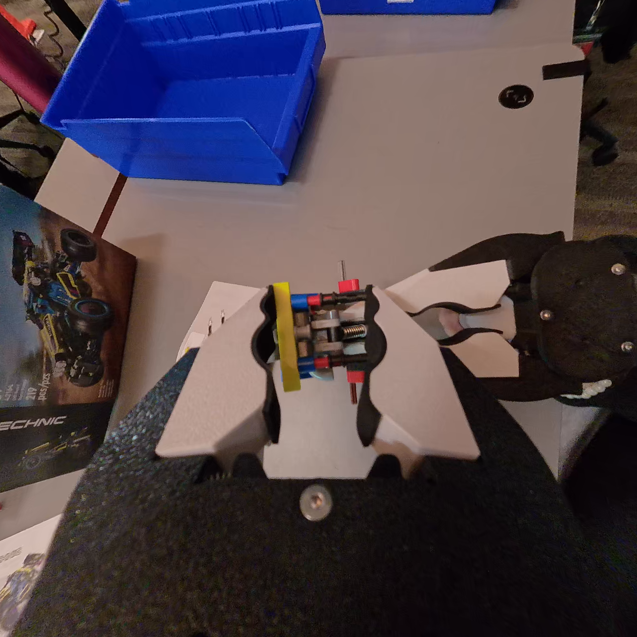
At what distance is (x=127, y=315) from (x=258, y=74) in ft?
1.310

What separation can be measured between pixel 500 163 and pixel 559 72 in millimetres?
129

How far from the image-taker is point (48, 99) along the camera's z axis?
36.1cm

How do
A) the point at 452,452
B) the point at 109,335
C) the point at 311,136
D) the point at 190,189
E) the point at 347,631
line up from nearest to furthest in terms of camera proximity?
the point at 347,631 < the point at 452,452 < the point at 109,335 < the point at 311,136 < the point at 190,189

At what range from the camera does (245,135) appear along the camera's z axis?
0.270 m

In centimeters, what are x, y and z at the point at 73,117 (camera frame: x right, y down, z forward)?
(-31.5, -25.8, 34.4)

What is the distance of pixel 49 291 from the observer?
26.2cm

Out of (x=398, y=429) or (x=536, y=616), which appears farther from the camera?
(x=398, y=429)

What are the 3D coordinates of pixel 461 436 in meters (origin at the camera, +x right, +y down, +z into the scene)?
(0.035, 0.029, 0.066)

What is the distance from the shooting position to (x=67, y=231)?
28.3cm

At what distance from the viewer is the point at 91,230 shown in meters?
0.403

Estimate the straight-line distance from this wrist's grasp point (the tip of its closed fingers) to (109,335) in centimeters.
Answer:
30.1

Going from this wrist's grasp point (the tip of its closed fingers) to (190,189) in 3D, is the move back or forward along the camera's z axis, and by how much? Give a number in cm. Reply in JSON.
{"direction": "forward", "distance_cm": 22.9}

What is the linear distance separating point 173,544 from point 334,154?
39.1 centimetres

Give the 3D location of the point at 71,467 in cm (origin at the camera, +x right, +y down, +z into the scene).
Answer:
(-25.4, 15.3, 27.4)

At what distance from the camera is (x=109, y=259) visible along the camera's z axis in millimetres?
326

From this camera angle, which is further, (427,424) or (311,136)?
(311,136)

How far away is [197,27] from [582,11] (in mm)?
812

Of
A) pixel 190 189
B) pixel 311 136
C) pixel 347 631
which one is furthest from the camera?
pixel 190 189

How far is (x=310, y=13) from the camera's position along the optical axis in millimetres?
323

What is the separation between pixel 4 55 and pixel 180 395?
527 mm

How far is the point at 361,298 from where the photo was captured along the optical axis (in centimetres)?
14.2

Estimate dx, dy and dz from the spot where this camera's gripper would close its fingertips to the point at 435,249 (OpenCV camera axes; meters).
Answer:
(0.125, -0.059, 0.132)

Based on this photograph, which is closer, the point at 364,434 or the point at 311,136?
the point at 364,434

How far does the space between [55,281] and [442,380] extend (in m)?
0.358

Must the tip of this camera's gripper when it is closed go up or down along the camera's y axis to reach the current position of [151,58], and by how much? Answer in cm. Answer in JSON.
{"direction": "up", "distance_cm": 39.1}

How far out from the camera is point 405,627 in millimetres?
37
